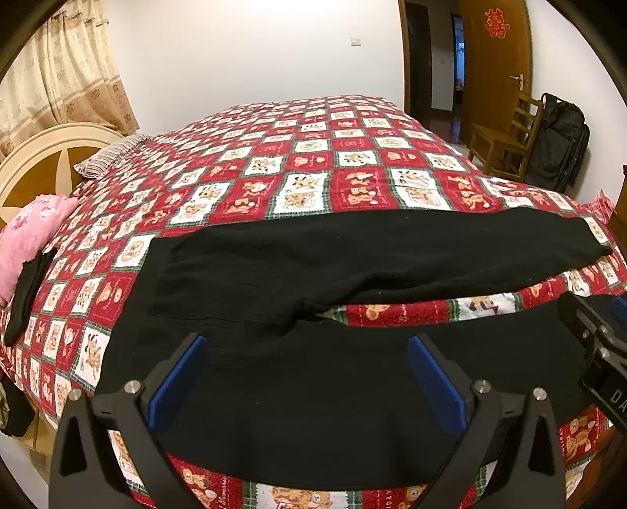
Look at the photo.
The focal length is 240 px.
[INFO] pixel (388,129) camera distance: 567 millimeters
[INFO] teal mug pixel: Not visible
